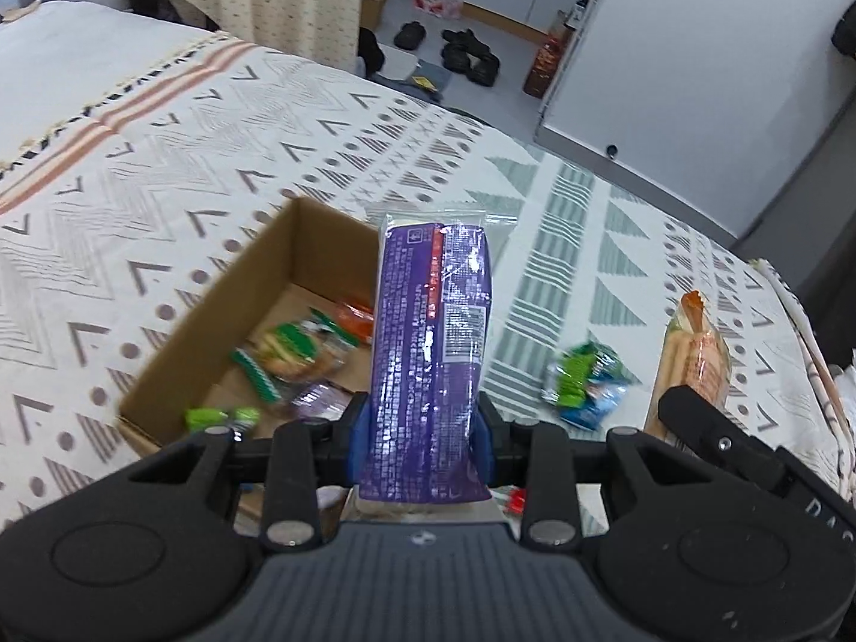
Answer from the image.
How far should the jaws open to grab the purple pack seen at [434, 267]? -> 3.3 cm
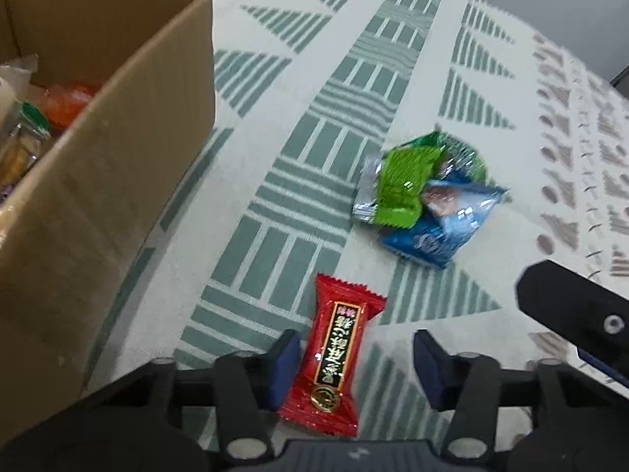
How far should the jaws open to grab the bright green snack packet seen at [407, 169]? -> 2.2 cm
